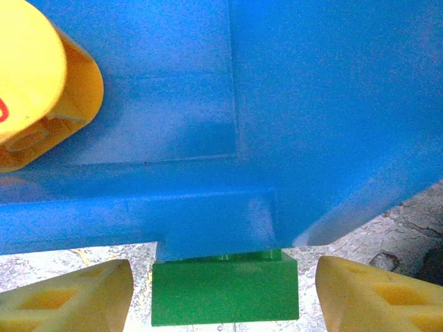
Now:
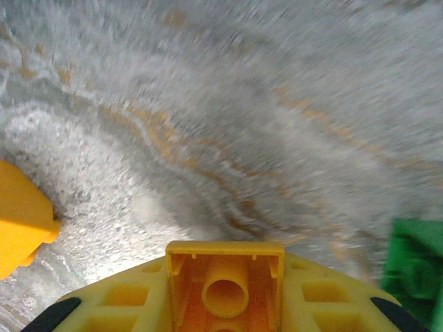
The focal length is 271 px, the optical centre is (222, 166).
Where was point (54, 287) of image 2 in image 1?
out of view
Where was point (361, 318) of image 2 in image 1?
on the gripper
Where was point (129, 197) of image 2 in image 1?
out of view
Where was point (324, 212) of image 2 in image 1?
out of view
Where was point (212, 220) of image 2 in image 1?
out of view
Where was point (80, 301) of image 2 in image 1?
on the gripper
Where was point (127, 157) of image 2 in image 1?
out of view
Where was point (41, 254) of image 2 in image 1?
out of view
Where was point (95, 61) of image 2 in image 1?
out of view
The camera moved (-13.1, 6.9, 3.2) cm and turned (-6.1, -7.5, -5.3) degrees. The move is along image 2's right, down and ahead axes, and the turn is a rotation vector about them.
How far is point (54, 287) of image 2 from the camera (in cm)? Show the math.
Same point in image 1: out of view, so can't triangulate
Depth by eye ≈ 12.2 cm
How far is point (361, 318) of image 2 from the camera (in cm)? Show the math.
Same point in image 1: it moves with the camera, so can't triangulate
Depth by eye ≈ 5.5 cm
